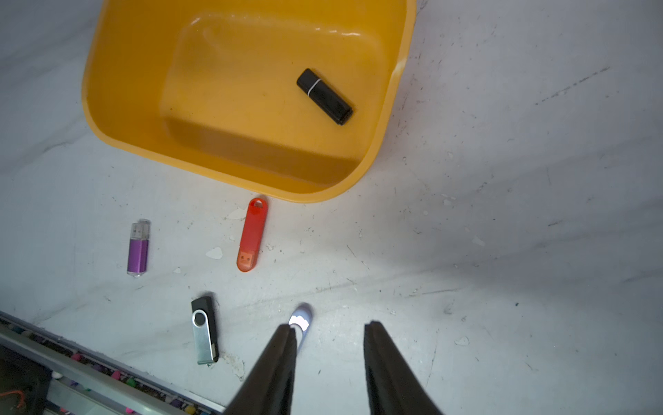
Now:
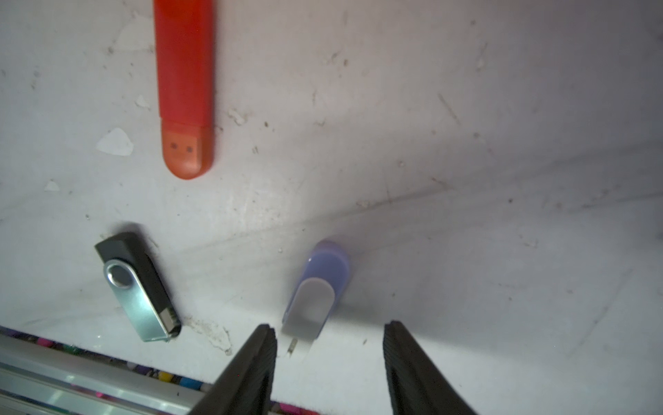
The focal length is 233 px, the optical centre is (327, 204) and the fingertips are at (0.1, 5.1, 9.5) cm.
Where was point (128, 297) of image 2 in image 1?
[199, 331]
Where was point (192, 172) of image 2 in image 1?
[246, 269]
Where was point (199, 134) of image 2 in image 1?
[253, 253]
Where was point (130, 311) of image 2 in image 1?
[198, 339]
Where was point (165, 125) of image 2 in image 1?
[240, 248]
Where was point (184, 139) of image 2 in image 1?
[247, 255]
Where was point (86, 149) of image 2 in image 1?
[200, 255]
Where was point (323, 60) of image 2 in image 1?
[304, 229]
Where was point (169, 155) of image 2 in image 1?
[239, 261]
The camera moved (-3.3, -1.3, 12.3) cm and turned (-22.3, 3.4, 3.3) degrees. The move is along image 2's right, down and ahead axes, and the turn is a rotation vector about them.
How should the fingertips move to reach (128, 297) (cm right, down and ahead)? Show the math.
Match in image 1: (199, 331)
Lens distortion: small
Corrected for the turn = (199, 331) rotated by (22.3, -3.4, -3.3) degrees = (202, 238)
Shift in x = 202 - 128 = 74 px
Pixels from centre = 202 - 327 = -125 px
Depth = (focal length · move right - pixels from centre · move ahead) / shift = (233 · (-3.3) - (-125) · 12.3) / 74 = (-768.9 - (-1537.5)) / 74 = 768.6 / 74 = 10.4 cm
Right of the camera ≈ -8.9 cm
Down from the camera ≈ 3.9 cm
Offset = (right, down, depth) - fingertips = (-8.9, 3.9, 10.4) - (0.1, 5.1, 9.5) = (-9.0, -1.2, 0.9) cm
Between the fingers? no
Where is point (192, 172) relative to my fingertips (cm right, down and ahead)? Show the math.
Match in image 1: (246, 269)
Lens distortion: small
Corrected for the turn = (246, 269) rotated by (22.3, -3.4, -3.3) degrees = (234, 182)
Shift in x = 234 - 192 = 42 px
Pixels from centre = 234 - 327 = -93 px
Depth = (focal length · move right - pixels from centre · move ahead) / shift = (233 · (-3.3) - (-93) · 12.3) / 42 = (-768.9 - (-1143.9)) / 42 = 375 / 42 = 8.9 cm
Right of the camera = (x - centre x) · depth / focal length = (192 - 327) · 8.9 / 233 = -5.2 cm
Down from the camera = (y - centre y) · depth / focal length = (172 - 204) · 8.9 / 233 = -1.2 cm
Offset = (right, down, depth) - fingertips = (-5.2, -1.2, 8.9) - (0.1, 5.1, 9.5) = (-5.3, -6.3, -0.6) cm
Between the fingers? no
